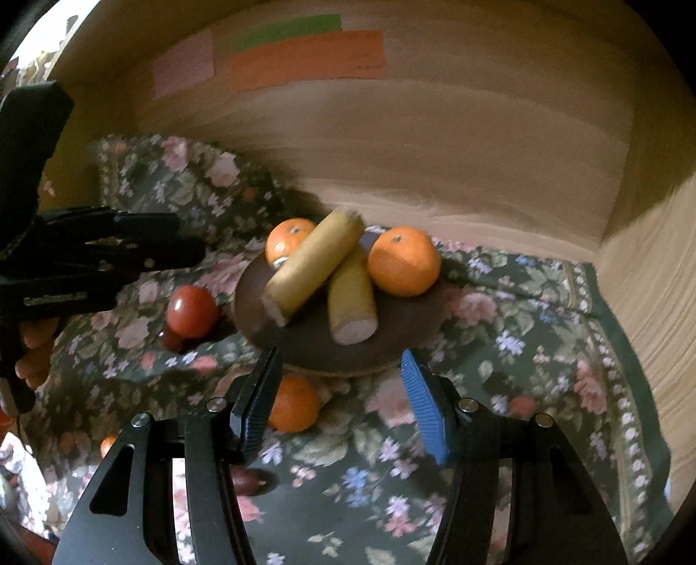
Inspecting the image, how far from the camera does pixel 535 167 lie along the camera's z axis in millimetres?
223

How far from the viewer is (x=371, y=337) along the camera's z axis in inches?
8.31

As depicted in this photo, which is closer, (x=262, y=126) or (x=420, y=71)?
(x=420, y=71)

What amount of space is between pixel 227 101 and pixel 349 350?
0.363 meters

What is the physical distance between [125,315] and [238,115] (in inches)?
11.78

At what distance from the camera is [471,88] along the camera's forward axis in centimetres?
19.8

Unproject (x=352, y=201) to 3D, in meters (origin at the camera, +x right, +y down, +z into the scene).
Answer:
(0.015, -0.113, 0.340)

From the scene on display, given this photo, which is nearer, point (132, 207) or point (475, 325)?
point (475, 325)

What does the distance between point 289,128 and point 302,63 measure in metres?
0.092

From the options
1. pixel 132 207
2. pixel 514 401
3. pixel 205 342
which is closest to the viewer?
pixel 514 401

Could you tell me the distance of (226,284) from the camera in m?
0.273

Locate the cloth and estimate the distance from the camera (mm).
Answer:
[522,348], 198 mm

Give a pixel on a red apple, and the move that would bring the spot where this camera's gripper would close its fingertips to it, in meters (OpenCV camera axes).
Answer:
(192,311), offset (-0.127, -0.016, 0.074)

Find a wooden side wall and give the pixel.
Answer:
(653, 278)

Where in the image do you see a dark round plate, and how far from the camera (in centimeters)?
[313,343], 20.9 centimeters

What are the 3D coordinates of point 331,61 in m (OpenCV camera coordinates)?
(-0.011, -0.256, 0.224)

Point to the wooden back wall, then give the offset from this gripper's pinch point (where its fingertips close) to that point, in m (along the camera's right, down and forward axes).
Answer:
(435, 144), offset (0.105, -0.198, 0.128)

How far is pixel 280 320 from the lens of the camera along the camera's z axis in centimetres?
21.2

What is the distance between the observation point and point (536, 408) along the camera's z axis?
155 mm

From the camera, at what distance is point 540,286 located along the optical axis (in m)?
0.242

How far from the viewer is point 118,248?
94 millimetres

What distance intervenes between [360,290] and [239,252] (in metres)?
0.174
